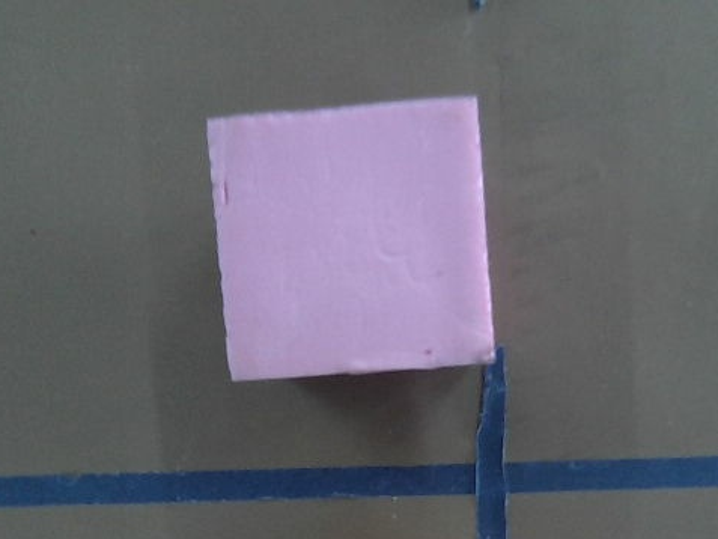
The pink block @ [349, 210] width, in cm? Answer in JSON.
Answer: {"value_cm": 6.0}
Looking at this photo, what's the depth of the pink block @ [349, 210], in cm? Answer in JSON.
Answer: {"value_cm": 15.6}
